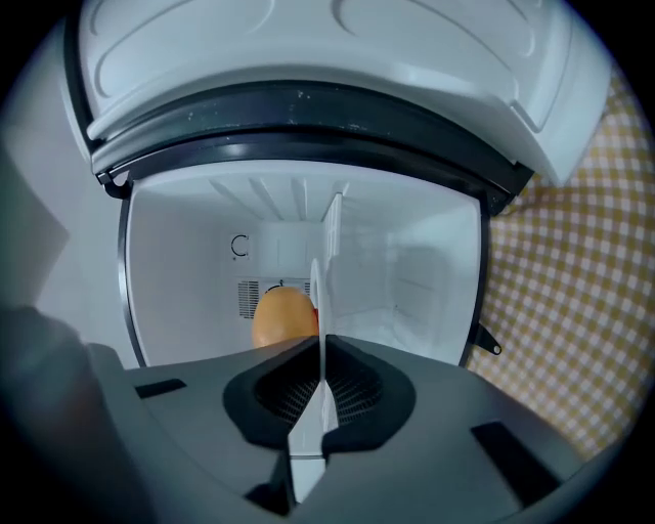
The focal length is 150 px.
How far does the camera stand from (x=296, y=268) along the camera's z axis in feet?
1.083

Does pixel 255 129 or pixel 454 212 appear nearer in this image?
pixel 255 129

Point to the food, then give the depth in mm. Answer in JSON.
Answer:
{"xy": [281, 316], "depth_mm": 129}

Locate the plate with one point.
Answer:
[319, 291]

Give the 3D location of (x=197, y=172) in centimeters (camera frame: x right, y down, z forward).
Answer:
(-12.0, -8.1, 10.7)

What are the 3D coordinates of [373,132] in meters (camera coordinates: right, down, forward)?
(0.029, -0.079, 0.078)

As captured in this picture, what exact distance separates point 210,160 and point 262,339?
0.166 m

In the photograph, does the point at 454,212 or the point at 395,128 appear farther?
the point at 454,212

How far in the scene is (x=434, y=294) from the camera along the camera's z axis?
214 millimetres

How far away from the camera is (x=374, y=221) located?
272mm

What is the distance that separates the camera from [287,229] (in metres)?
0.322

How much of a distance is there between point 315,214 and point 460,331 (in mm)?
280

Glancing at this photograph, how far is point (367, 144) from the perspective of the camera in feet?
0.300

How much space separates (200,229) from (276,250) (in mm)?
155

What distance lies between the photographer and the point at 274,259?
32.4 cm

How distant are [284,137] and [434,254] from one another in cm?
25.1

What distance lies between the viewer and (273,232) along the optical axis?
319 millimetres

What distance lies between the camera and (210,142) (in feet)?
0.254
